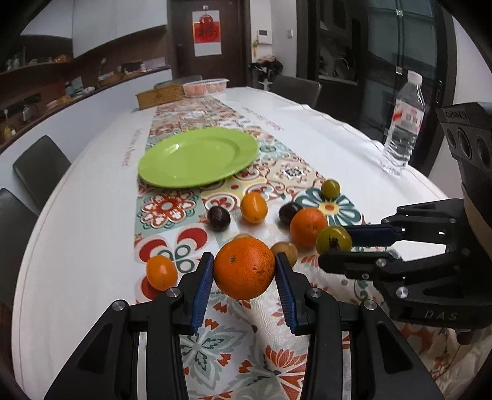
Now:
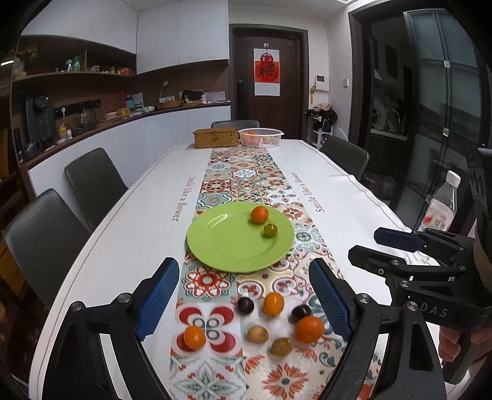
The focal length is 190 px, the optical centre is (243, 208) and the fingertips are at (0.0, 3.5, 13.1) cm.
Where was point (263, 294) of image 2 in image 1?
[237, 204]
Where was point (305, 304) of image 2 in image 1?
[293, 202]
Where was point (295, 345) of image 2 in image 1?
[299, 252]
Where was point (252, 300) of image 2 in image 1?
[226, 210]
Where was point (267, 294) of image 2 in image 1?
[243, 199]
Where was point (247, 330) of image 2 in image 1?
[228, 247]
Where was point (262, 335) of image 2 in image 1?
[250, 246]
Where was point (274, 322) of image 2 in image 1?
[260, 231]
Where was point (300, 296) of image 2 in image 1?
[282, 199]
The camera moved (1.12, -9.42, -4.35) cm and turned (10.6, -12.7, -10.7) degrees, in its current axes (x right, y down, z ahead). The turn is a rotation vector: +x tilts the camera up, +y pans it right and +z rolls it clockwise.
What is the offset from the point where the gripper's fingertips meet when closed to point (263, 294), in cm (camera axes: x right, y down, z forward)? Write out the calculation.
Same point in image 1: (237, 204)
Lens distortion: too large to triangulate
Estimated depth ≈ 28.0 cm
Right of the camera ≈ 3.1 cm
Down from the camera ≈ 13.7 cm
From the fingertips = (right, down, depth) - fingertips = (3.1, 13.7, 28.0) - (0.0, 3.5, 13.1) = (3.1, 10.2, 14.9) cm
Would closing now pinch that exact spot? no
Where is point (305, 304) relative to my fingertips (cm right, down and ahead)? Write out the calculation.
Same point in image 1: (293, 202)
Lens distortion: too large to triangulate
Estimated depth ≈ 23.9 cm
Right of the camera ≈ 8.9 cm
Down from the camera ≈ 13.9 cm
From the fingertips = (right, down, depth) - fingertips = (8.9, 13.9, 23.9) - (0.0, 3.5, 13.1) = (8.9, 10.4, 10.8) cm
Would closing now pinch that exact spot? no
